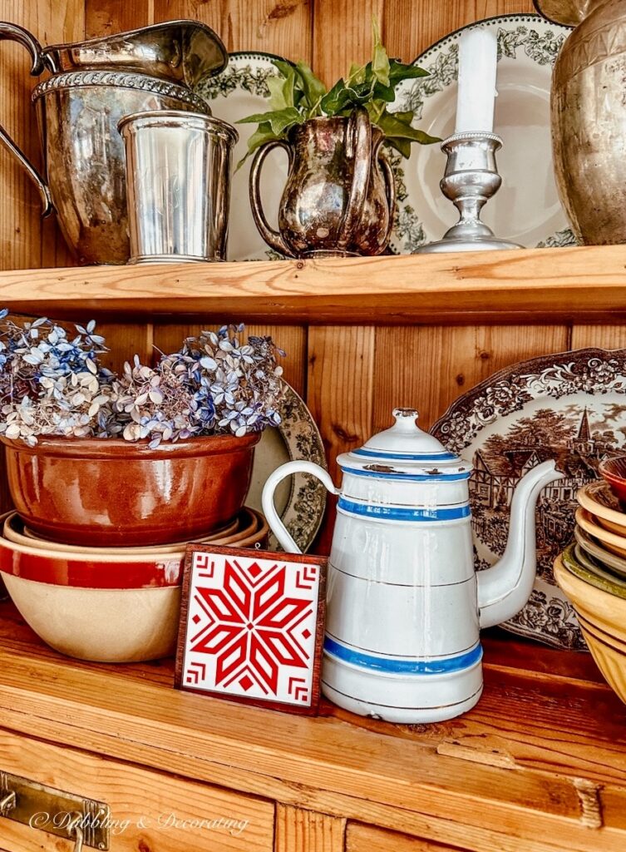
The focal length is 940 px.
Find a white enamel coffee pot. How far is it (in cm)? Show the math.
Location: (411, 574)
Edge pixels: (411, 720), (413, 411)
Span in pixels = sqrt((413 - 411)**2 + (720 - 411)**2) = 309 px
Physical span ~ 24.5 cm
Distance from the camera = focal length * physical span / span in pixels = 940 * 24.5 / 309 = 74.5 cm
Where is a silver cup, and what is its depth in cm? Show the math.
Location: (177, 185)
Edge pixels: (174, 110), (180, 260)
Span in pixels = sqrt((180 - 174)**2 + (260 - 110)**2) = 150 px
Physical span ~ 12.9 cm
Distance from the camera = focal length * physical span / span in pixels = 940 * 12.9 / 150 = 80.8 cm
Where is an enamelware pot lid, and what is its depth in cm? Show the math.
Location: (406, 453)
Edge pixels: (342, 454), (470, 464)
Span in pixels = sqrt((470 - 342)**2 + (464 - 454)**2) = 128 px
Physical span ~ 10.3 cm
Distance from the camera = focal length * physical span / span in pixels = 940 * 10.3 / 128 = 75.6 cm
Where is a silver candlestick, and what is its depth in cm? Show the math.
Location: (470, 191)
Edge pixels: (465, 250), (474, 131)
Span in pixels = sqrt((474 - 465)**2 + (250 - 131)**2) = 119 px
Physical span ~ 9.5 cm
Distance from the camera = focal length * physical span / span in pixels = 940 * 9.5 / 119 = 75.0 cm
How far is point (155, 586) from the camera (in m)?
0.79
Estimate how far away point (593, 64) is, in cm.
68.3
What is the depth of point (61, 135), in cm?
87.8
